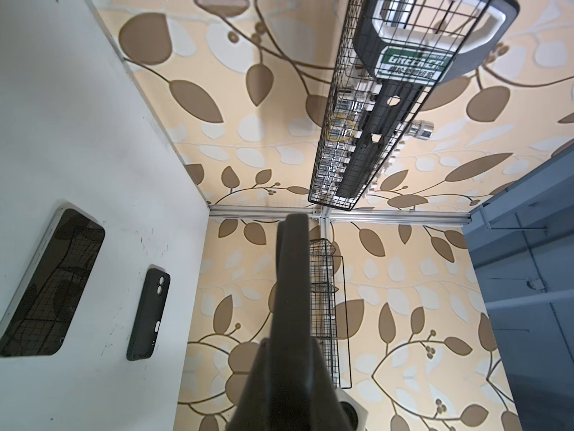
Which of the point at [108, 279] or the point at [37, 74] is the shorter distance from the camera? the point at [37, 74]
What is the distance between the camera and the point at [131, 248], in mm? roughly 418 mm
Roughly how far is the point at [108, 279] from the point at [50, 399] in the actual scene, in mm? roughly 137 mm
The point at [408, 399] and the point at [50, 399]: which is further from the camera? the point at [408, 399]
